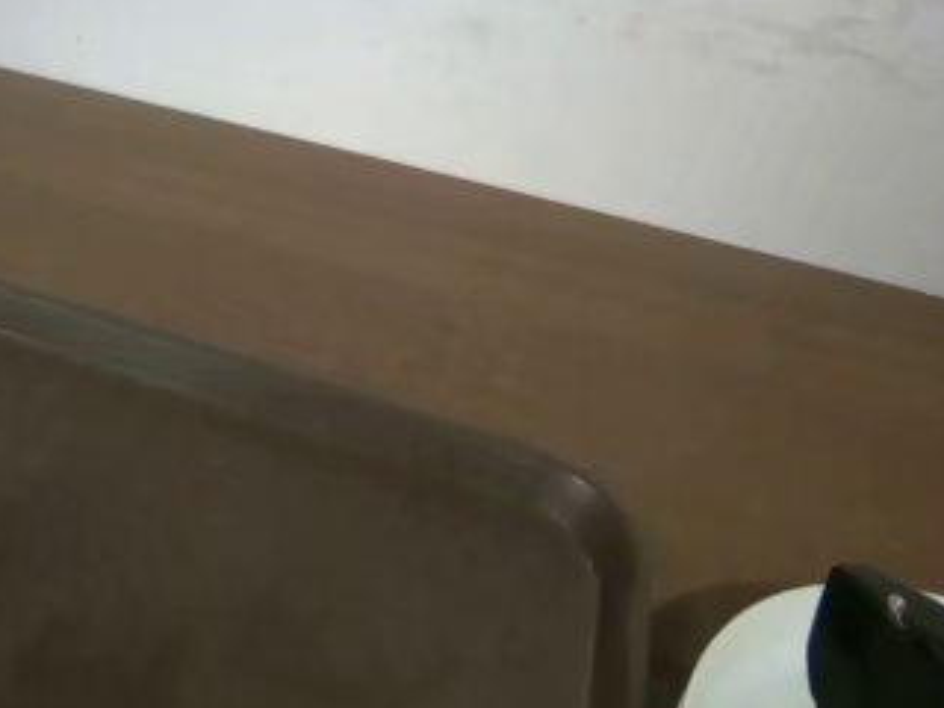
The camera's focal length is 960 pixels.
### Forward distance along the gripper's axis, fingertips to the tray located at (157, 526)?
0.183 meters

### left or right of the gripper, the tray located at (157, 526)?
Left

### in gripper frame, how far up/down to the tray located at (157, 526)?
0.146 meters down

